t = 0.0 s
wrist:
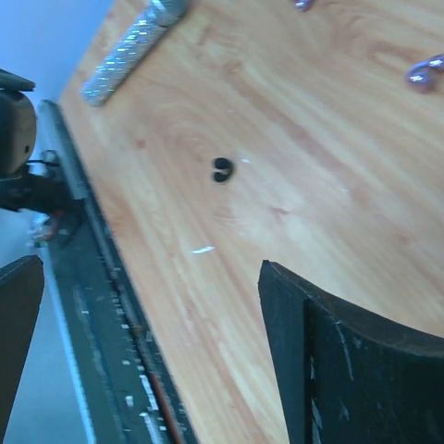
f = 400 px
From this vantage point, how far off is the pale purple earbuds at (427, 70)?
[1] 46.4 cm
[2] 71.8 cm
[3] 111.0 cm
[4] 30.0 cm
4
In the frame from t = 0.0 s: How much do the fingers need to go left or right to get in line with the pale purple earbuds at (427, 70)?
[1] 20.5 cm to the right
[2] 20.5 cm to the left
1
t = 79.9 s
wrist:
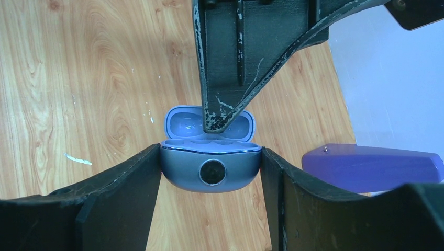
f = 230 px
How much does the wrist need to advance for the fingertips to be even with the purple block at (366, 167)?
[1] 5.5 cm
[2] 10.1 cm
2
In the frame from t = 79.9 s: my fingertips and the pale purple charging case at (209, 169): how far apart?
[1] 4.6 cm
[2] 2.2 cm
2
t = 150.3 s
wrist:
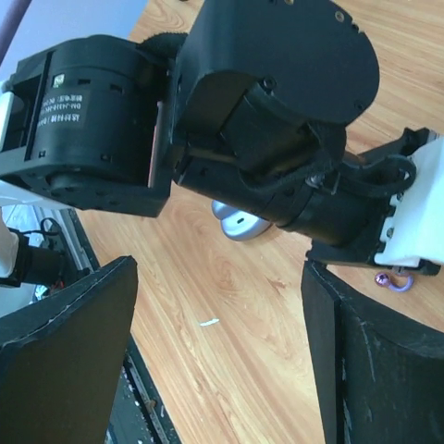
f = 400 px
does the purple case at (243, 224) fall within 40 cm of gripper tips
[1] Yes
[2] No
1
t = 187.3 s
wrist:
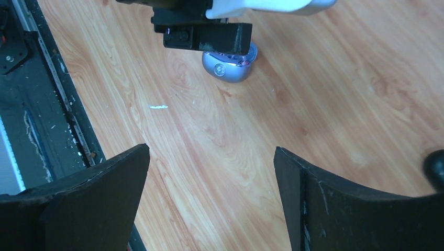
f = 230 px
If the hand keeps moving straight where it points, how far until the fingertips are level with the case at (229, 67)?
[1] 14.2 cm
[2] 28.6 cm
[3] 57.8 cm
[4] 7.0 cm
1
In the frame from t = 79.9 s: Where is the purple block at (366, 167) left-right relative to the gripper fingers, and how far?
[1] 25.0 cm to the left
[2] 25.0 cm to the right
2
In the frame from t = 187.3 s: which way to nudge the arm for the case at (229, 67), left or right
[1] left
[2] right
2
